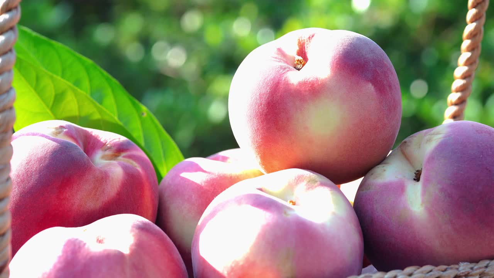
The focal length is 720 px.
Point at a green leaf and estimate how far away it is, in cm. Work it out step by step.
Location: (82, 97)
Opposite edges: (17, 59), (181, 156)
Span in pixels = sqrt((181 - 17)^2 + (156 - 59)^2) = 191 px
True span ≈ 10.2 cm
Distance from the camera = focal length * true span / span in pixels = 720 * 10.2 / 191 = 38.5 cm
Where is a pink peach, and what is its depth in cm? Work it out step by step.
Location: (317, 104)
Opposite edges: (228, 99), (400, 107)
Span in pixels = sqrt((400 - 228)^2 + (107 - 99)^2) = 172 px
True span ≈ 7.6 cm
Distance from the camera = focal length * true span / span in pixels = 720 * 7.6 / 172 = 31.8 cm
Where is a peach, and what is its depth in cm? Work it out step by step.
Location: (100, 251)
Opposite edges: (13, 257), (176, 248)
Span in pixels = sqrt((176 - 13)^2 + (257 - 248)^2) = 163 px
True span ≈ 6.2 cm
Distance from the camera = focal length * true span / span in pixels = 720 * 6.2 / 163 = 27.4 cm
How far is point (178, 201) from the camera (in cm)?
33.6
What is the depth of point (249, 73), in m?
0.328
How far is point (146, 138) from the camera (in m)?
0.402
